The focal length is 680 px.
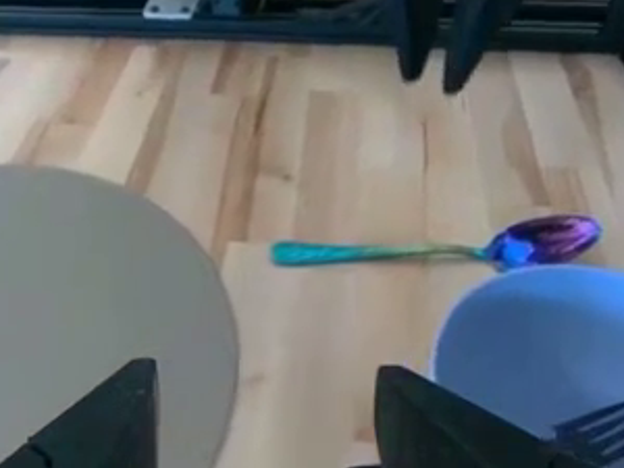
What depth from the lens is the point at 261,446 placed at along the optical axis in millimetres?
350

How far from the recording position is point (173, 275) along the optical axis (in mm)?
435

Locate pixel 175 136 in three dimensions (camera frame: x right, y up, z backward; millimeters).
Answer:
(-112, 80, -547)

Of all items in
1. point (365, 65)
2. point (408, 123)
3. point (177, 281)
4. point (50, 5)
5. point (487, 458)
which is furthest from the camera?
point (50, 5)

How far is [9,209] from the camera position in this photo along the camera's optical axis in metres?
0.471

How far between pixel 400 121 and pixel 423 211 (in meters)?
0.110

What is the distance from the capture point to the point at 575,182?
0.527 m

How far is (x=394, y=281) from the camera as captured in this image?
0.443 metres

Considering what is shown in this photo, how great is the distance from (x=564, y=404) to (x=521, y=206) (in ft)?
0.576

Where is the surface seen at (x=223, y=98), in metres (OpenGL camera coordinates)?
(-0.078, 0.118, -0.591)

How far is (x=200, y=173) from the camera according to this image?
0.514m

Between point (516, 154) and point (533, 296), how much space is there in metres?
0.215

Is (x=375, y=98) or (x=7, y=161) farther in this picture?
(x=375, y=98)

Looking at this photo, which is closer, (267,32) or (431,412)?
(431,412)

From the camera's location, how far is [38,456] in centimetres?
6.7

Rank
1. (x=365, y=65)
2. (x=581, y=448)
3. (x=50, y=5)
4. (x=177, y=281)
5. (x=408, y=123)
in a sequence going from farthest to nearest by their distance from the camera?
(x=50, y=5)
(x=365, y=65)
(x=408, y=123)
(x=177, y=281)
(x=581, y=448)

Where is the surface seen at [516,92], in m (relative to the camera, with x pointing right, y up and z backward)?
(0.171, 0.120, -0.612)

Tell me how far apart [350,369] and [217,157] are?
0.219 m

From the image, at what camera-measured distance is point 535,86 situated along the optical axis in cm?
62.2

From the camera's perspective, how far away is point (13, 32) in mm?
665

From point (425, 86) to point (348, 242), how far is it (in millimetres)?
210

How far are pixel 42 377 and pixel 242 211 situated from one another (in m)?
0.186

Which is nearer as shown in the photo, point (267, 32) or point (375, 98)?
point (375, 98)
